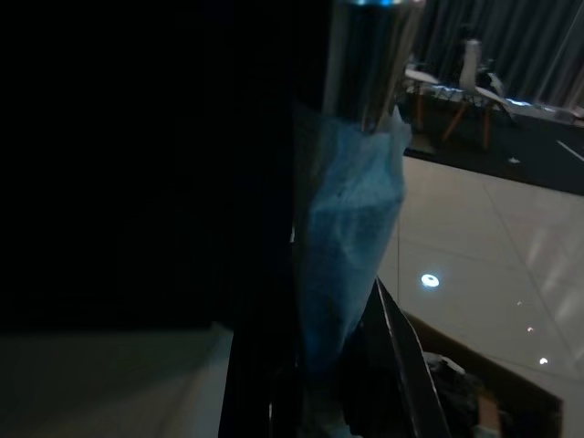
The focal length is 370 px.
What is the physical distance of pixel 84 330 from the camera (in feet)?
2.933

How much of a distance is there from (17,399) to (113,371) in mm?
190

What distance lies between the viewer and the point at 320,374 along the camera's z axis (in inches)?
2.91

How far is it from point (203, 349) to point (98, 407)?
0.819ft

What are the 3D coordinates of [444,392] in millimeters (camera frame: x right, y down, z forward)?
(314, 357, 752)

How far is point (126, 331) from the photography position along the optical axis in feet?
2.990

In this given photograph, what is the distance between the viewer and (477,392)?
77.7 cm

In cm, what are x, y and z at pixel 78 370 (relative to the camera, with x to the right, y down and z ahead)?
(-49.2, 34.1, 81.7)

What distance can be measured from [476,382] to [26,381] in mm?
995

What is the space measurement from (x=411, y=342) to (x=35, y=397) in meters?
0.980

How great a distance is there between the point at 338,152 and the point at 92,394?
92.7 centimetres

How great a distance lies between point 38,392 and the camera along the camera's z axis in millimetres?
781

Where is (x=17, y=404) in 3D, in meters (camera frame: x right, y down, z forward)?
(-0.589, 0.390, 0.765)

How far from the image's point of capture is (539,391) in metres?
0.764

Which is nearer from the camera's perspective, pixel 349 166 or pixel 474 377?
pixel 349 166

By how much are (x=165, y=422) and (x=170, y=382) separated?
8.5 cm

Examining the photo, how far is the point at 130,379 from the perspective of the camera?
2.697ft

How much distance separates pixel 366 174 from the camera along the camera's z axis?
0.287 ft

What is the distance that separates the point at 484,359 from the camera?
821 mm
